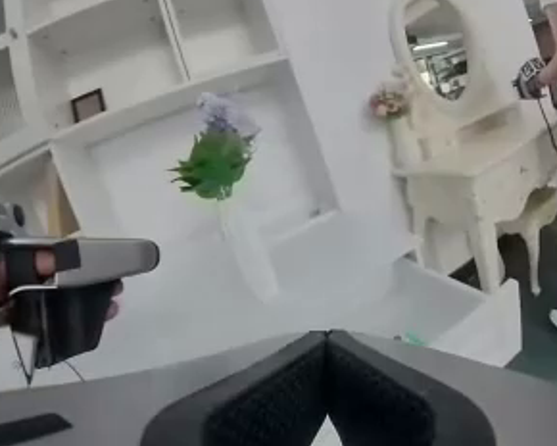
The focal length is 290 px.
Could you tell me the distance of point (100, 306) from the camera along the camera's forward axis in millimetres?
214

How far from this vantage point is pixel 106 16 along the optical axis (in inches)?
28.01

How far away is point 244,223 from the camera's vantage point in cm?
55.1

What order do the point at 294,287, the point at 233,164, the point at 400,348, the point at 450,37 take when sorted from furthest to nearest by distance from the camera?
the point at 450,37
the point at 294,287
the point at 233,164
the point at 400,348

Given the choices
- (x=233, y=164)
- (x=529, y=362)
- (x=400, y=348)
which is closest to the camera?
(x=400, y=348)

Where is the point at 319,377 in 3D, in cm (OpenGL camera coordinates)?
(1.4, -5.9, -10.5)

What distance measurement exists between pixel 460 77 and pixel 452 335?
55.93 inches

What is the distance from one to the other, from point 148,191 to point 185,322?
53.0 centimetres

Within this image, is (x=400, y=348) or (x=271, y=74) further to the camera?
(x=271, y=74)

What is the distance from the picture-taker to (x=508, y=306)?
0.338m

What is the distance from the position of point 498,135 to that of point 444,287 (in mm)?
952

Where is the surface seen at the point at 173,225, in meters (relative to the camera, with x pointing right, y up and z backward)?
(-0.365, -0.014, -1.022)

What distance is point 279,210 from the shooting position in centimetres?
108.4

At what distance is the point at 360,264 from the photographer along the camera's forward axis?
57.7 centimetres

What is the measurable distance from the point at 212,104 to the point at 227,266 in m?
0.483

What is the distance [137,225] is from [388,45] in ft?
4.068

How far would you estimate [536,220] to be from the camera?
0.923 m

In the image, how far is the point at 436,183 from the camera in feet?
3.118

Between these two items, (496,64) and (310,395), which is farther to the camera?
(496,64)

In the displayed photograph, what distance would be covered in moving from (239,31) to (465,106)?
43.32 inches

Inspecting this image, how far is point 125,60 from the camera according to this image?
2.892ft

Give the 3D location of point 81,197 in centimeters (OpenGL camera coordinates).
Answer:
(-55.6, 6.0, -77.0)
